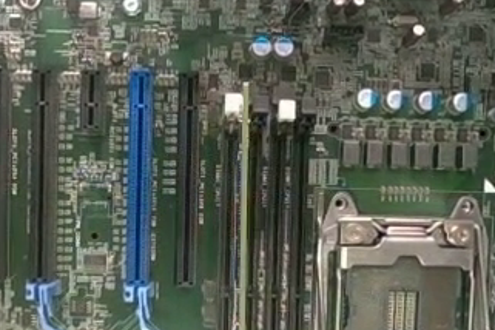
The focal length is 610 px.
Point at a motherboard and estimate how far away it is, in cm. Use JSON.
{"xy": [162, 191], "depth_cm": 26.6}
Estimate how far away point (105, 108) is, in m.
0.26
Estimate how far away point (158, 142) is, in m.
0.27
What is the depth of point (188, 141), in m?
0.26
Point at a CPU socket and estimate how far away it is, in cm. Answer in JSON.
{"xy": [403, 290], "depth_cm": 26.7}
